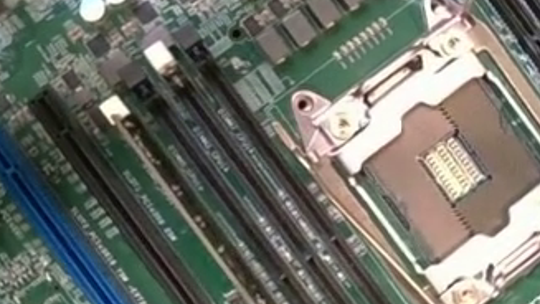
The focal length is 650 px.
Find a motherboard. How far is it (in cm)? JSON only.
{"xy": [217, 114], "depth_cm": 21.5}
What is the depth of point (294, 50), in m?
0.217
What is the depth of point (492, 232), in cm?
21.7
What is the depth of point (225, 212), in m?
0.211
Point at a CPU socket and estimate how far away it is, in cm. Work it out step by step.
Position in the image: (448, 161)
Edge pixels: (378, 71), (530, 269)
Size in the image = √((530 − 378)² + (269 − 71)²) = 250 px
Real size ≈ 8.4 cm
Depth = focal length × real size / size in the image = 650 × 8.4 / 250 = 21.8 cm
